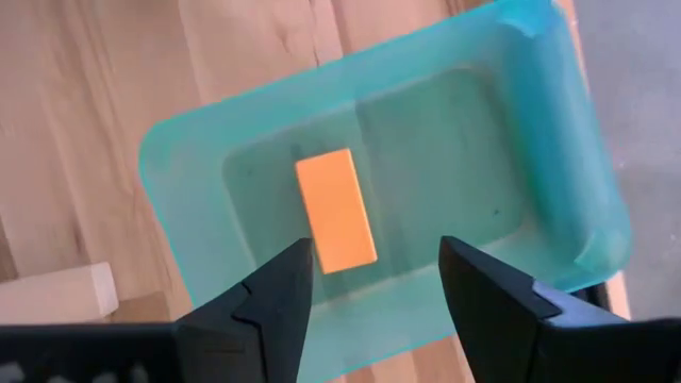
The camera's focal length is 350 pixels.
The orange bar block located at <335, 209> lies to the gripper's left.
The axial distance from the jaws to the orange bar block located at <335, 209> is 67 millimetres.
